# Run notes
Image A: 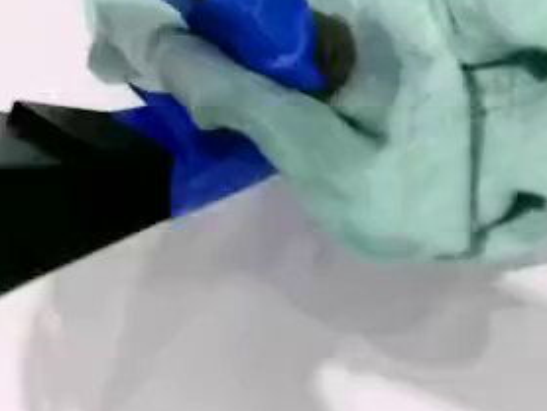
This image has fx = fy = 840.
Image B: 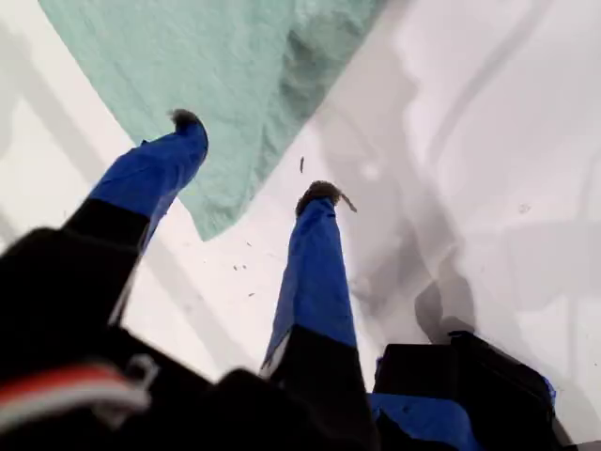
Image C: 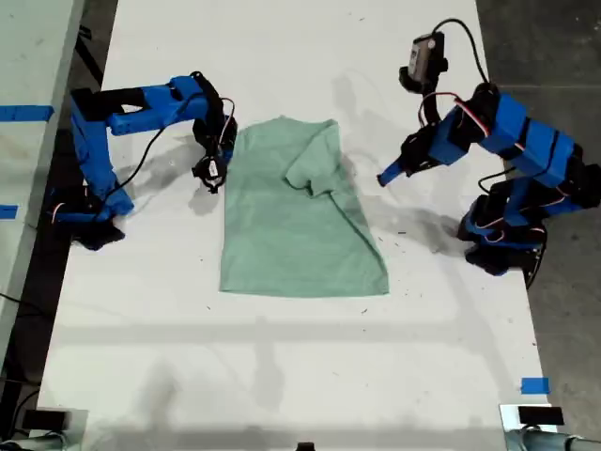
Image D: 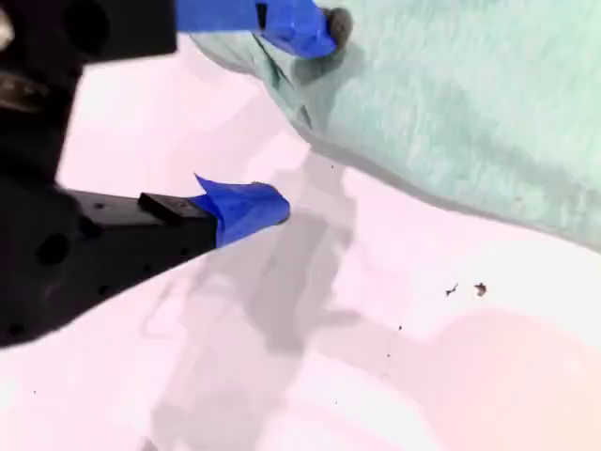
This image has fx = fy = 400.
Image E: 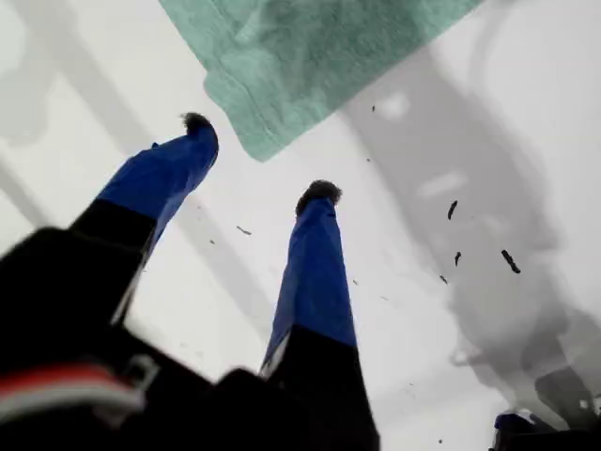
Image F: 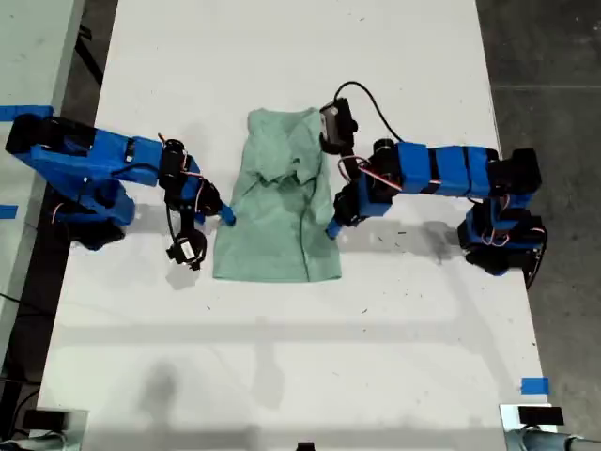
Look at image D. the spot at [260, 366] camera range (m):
0.16
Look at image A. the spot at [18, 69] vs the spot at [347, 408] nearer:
spot at [347, 408]
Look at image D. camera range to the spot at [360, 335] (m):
0.14
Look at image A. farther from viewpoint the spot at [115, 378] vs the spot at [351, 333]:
spot at [115, 378]
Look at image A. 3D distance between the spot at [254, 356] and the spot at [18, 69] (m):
0.07
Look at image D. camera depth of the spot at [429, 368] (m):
0.13
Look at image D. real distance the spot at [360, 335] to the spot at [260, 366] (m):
0.04
